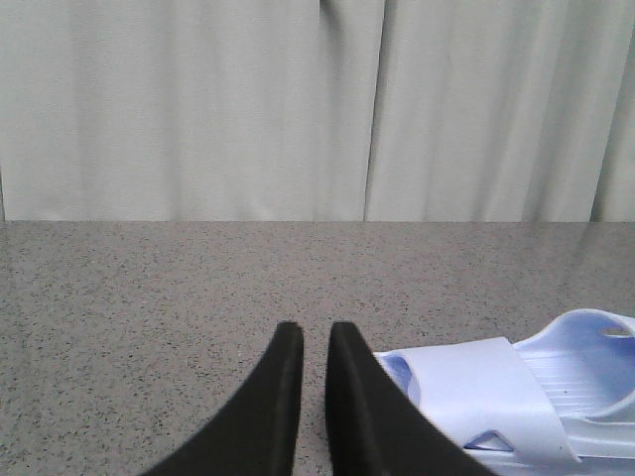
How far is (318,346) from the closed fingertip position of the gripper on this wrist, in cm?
30.0

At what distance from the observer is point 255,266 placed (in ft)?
1.73

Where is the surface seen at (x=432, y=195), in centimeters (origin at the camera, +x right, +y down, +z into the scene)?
(16.6, -3.3, 71.3)

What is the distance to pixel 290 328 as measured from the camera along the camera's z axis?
10.6 cm

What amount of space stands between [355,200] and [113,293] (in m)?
0.34

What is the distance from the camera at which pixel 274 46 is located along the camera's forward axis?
575 mm

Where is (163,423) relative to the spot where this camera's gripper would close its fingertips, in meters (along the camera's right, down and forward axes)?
(-0.099, 0.098, 0.199)

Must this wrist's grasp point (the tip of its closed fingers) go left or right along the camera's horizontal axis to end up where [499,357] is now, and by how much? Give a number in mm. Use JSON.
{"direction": "right", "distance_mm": 120}

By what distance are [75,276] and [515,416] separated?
1.294ft

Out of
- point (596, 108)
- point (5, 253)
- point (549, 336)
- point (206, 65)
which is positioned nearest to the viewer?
point (549, 336)

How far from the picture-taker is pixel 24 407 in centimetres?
31.5

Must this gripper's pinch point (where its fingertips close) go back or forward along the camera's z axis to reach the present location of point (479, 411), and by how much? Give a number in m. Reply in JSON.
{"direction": "forward", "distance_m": 0.169}

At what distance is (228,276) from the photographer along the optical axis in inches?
19.69

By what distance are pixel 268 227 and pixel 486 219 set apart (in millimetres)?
343

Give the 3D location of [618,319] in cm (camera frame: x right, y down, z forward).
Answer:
(19.2, 6.5, 31.6)

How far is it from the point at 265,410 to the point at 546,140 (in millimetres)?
755

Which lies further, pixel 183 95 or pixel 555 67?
pixel 555 67

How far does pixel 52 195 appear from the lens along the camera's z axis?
567mm

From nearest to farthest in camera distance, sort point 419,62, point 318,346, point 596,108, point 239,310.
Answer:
point 318,346
point 239,310
point 419,62
point 596,108

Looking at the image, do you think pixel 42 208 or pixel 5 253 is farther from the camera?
pixel 42 208

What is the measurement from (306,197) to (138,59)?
25.9 cm

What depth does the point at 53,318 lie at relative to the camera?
405 millimetres

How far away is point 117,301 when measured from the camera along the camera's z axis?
17.16 inches

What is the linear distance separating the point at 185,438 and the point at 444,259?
38.5 cm

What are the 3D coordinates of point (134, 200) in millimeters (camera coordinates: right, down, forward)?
(-223, -21, 597)

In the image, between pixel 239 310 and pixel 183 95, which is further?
pixel 183 95

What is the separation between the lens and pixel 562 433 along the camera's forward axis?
0.28 m
